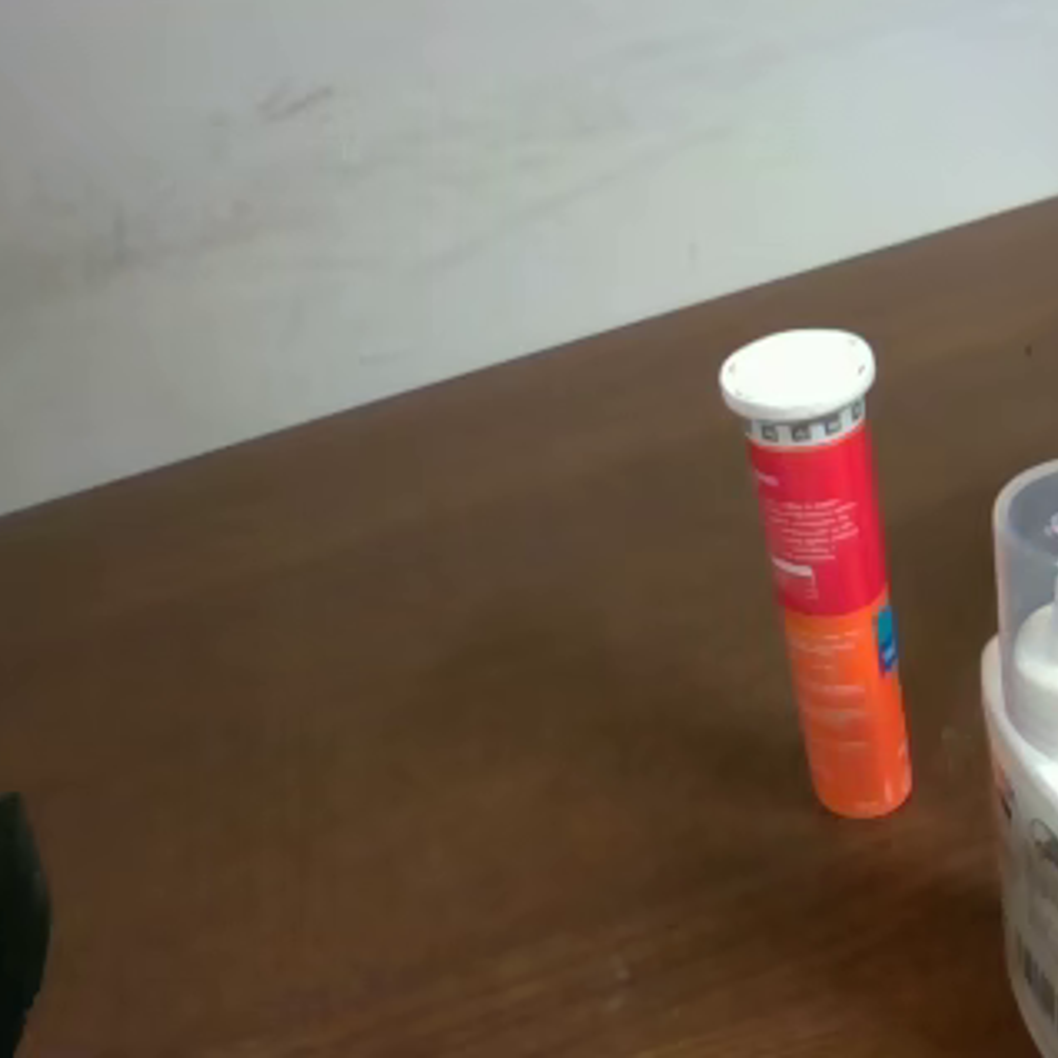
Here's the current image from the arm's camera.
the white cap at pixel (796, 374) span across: 3 centimeters
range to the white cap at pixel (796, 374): 24 centimeters
